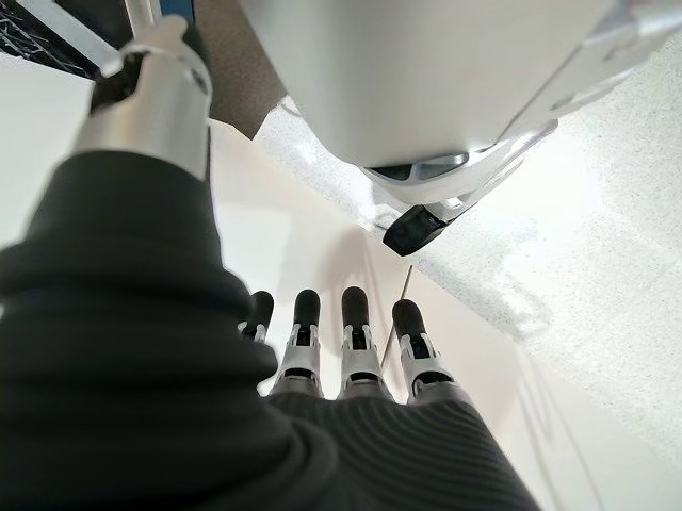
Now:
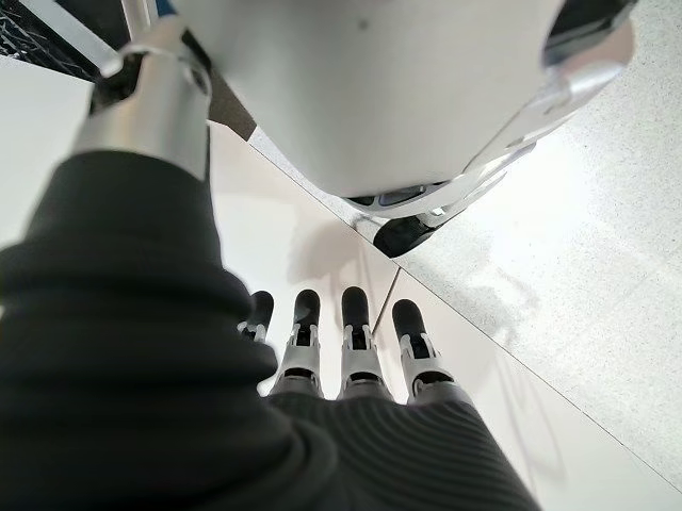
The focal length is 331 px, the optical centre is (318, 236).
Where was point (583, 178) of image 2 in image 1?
[598, 169]
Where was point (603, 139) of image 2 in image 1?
[618, 129]
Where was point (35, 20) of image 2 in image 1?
[36, 23]
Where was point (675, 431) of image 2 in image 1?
out of view
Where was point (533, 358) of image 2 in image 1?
[550, 355]
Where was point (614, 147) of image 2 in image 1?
[629, 137]
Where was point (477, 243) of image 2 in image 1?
[490, 238]
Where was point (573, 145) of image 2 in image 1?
[587, 136]
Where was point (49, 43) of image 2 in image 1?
[51, 45]
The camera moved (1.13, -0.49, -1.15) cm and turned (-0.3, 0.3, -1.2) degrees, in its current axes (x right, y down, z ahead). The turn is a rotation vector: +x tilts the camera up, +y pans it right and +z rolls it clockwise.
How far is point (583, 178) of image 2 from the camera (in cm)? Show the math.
Same point in image 1: (598, 169)
Lens distortion: too large to triangulate
Depth by eye ≈ 53.7 cm
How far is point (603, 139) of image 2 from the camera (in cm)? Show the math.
Same point in image 1: (618, 129)
Lens distortion: too large to triangulate
Depth by eye ≈ 52.4 cm
